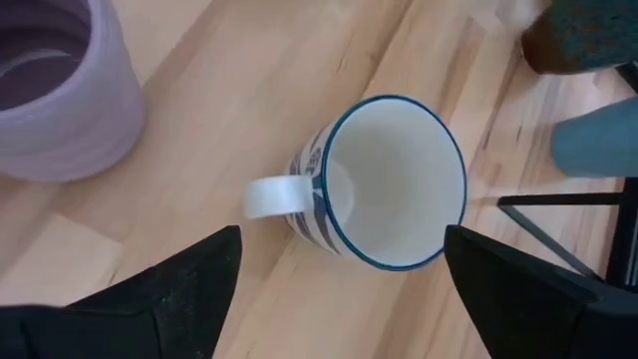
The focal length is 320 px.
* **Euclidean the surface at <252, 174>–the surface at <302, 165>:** 8cm
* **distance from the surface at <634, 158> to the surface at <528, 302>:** 36cm
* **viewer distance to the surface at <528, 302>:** 7cm
